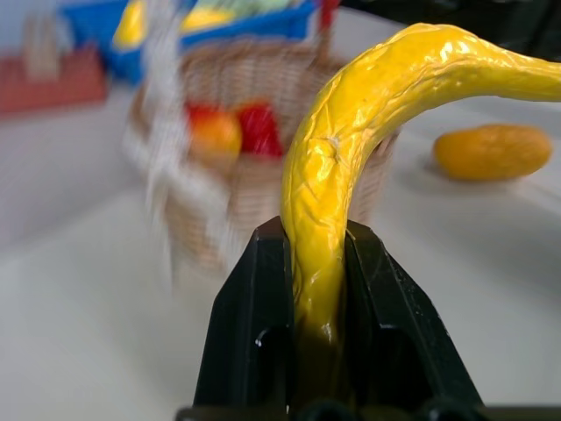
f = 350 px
(1) Tell me: the point at <490, 53> or the point at <436, 312>, which is nearer the camera?
Solution: The point at <436, 312>
(2) Let me know the depth of the point at <192, 253>.
Solution: 25.7 cm
(3) Find the depth of the point at <310, 314>.
Solution: 7.1 cm
